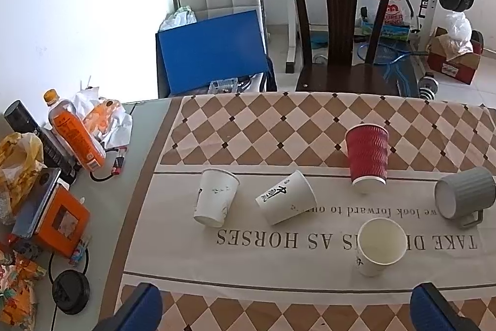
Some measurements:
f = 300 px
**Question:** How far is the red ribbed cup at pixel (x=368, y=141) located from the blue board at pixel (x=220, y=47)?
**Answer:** Roughly 92.8 cm

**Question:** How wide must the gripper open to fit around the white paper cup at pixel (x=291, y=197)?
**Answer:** Roughly 6.2 cm

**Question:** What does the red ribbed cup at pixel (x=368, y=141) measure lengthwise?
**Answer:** Roughly 13.0 cm

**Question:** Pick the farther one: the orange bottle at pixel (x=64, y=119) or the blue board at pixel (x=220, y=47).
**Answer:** The blue board

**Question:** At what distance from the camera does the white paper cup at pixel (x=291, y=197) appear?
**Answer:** Roughly 50.4 cm

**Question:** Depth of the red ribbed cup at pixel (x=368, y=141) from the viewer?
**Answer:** Roughly 53.9 cm

